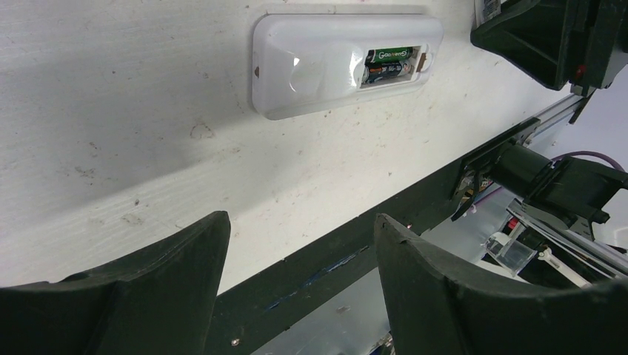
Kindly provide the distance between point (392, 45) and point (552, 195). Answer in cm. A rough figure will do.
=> 32 cm
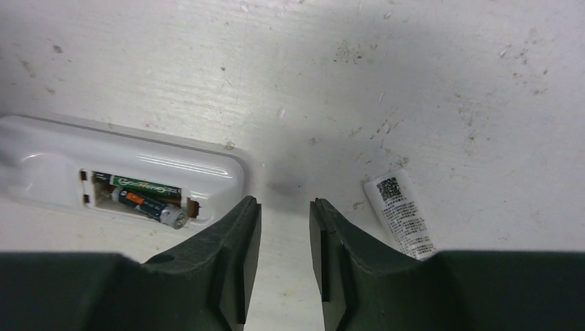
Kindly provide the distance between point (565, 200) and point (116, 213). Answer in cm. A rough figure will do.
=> 24 cm
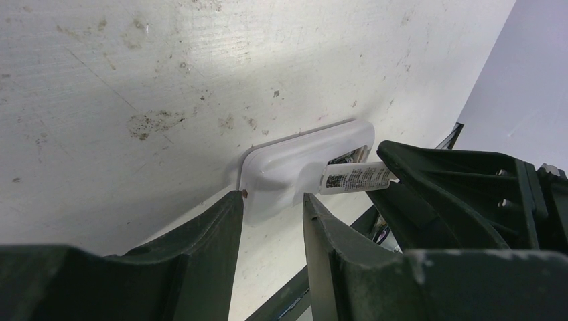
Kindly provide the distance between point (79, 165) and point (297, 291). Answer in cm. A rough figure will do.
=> 31 cm
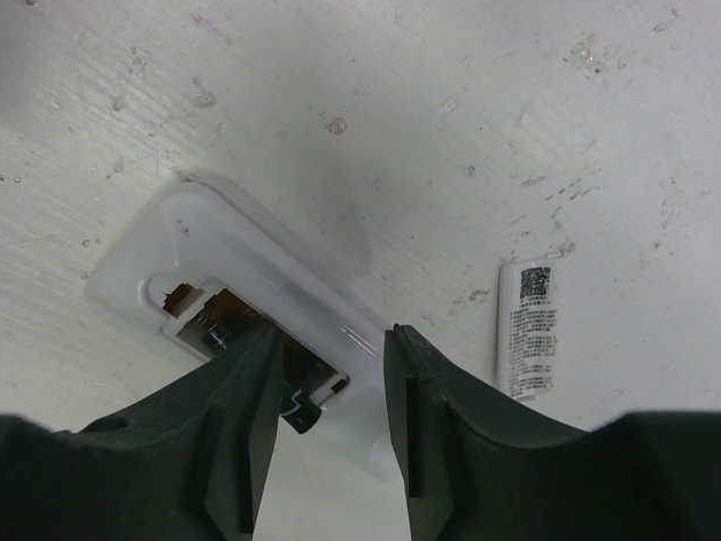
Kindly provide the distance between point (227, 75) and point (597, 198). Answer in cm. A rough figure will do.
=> 12 cm
